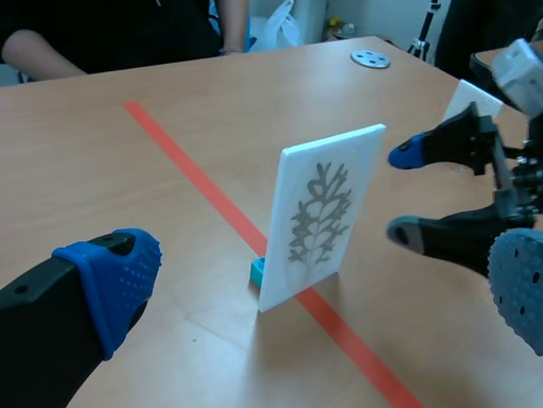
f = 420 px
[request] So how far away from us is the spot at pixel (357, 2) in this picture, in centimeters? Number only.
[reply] 253.2
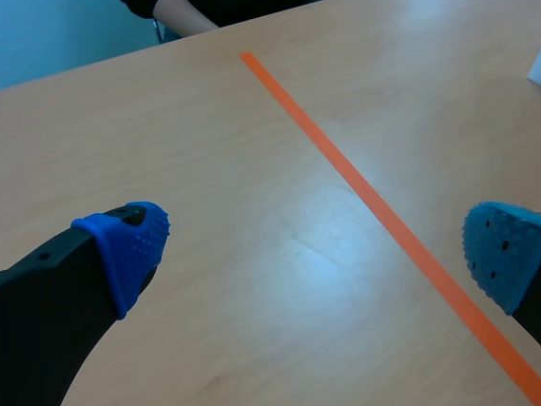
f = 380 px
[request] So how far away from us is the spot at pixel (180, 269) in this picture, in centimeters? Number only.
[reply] 35.7
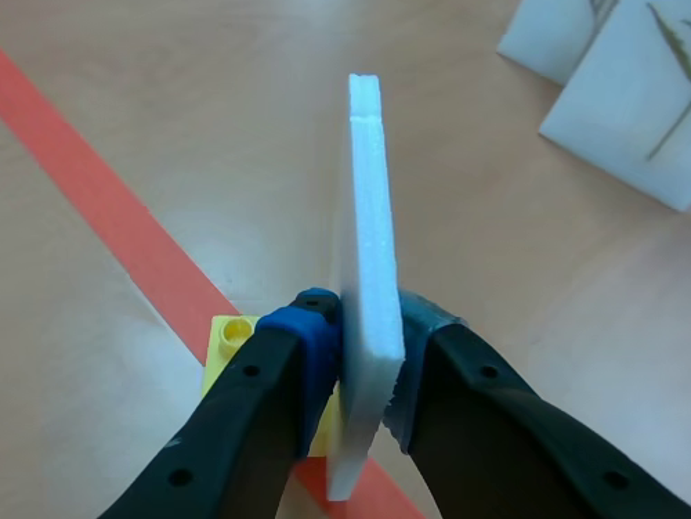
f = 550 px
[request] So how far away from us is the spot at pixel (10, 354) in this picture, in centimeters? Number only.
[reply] 14.1
